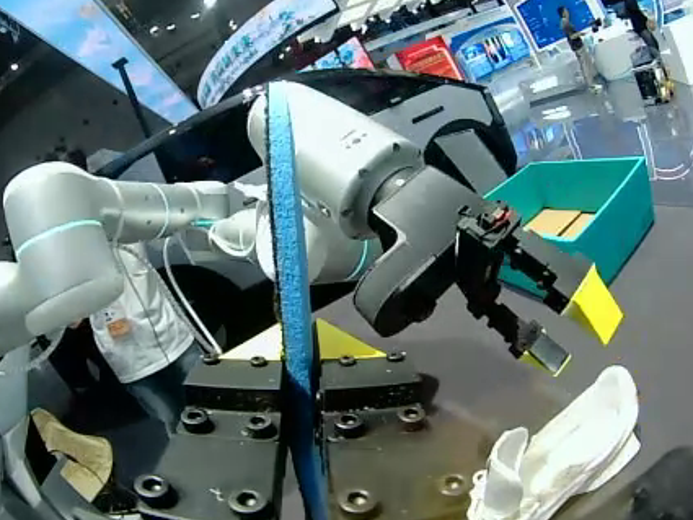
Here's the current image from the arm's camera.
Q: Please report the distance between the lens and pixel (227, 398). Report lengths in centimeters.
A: approximately 8.0 cm
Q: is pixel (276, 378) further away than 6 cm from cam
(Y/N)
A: Y
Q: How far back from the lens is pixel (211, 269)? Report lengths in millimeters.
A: approximately 2546 mm
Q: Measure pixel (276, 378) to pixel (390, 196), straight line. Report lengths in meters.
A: approximately 0.185 m
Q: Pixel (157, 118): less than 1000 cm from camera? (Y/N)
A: Y
